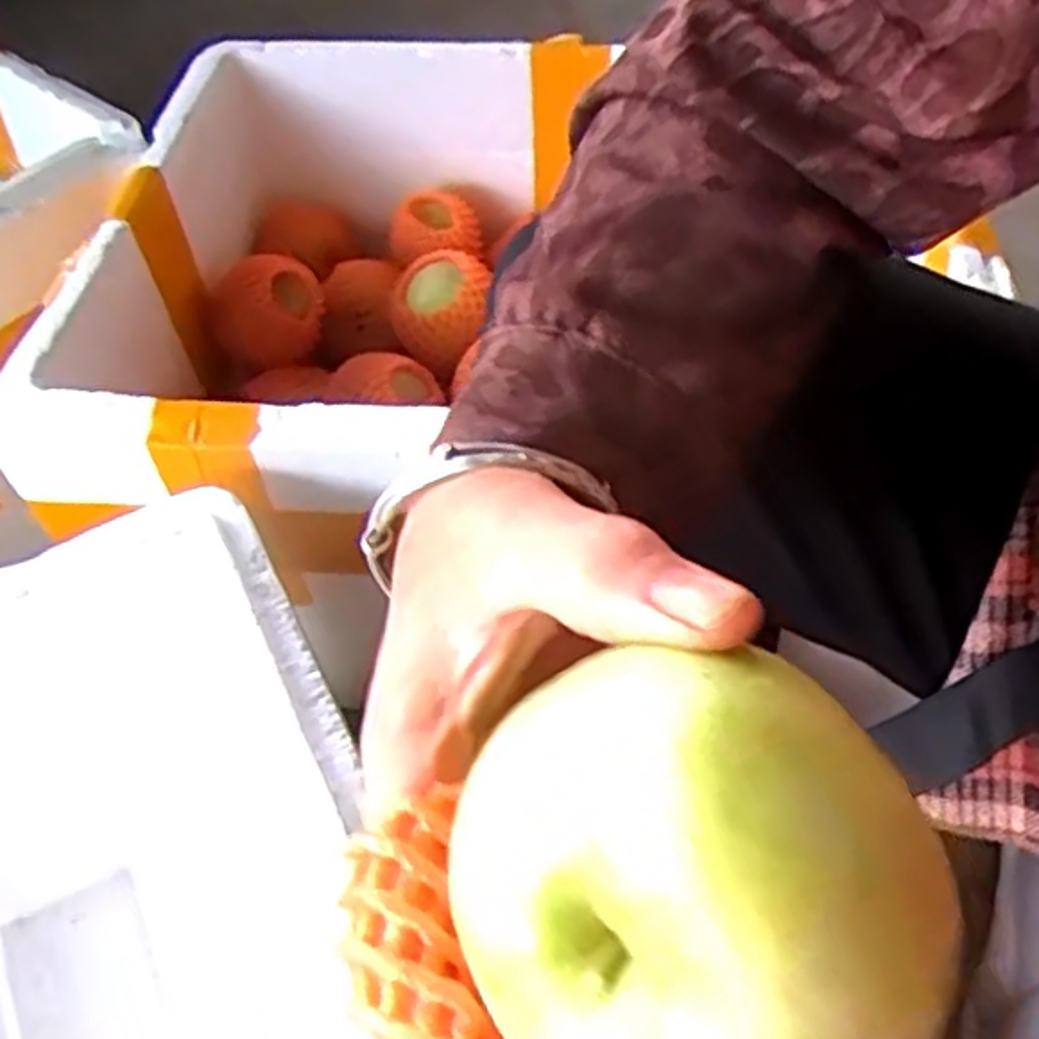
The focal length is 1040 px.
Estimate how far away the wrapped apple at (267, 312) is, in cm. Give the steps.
Opposite edges: (265, 254), (265, 370)
Real span ≈ 8.5 cm
Span in pixels = 370 - 254 = 116 px
Distance from the camera = focal length × real span / span in pixels = 1040 × 8.5 / 116 = 76.2 cm
